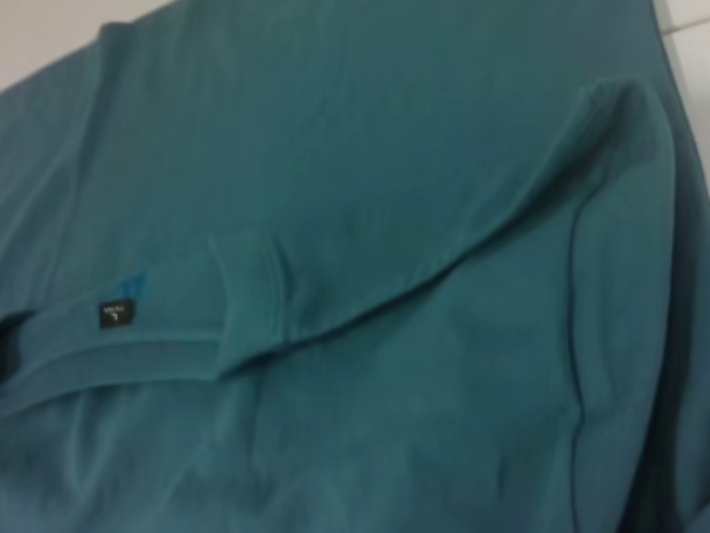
Please give distance of the spot at (125,396) from the spot at (95,174). [cm] Leave out the unit.
Answer: 17.6
From where this photo was taken, how far away is the black label at (115,313)? [cm] Leave out the unit.
Answer: 37.3
Checking: how far is the shirt at (393,167) from the black label at (115,313)? [cm] Leave out the unit.
Answer: 16.8
I want to know how far the collar at (244,299) is from the spot at (22,449). [cm] Leave out the unit.
Answer: 14.1
Which is at less depth: the spot at (17,277) or the shirt at (393,167)?
Answer: shirt at (393,167)
Depth to the spot at (125,396), please. [cm] Leave out the unit.
Answer: 33.8
In terms of distance from the camera, does the spot at (95,174) exceed the collar at (244,299)? Return a boolean.
Answer: true
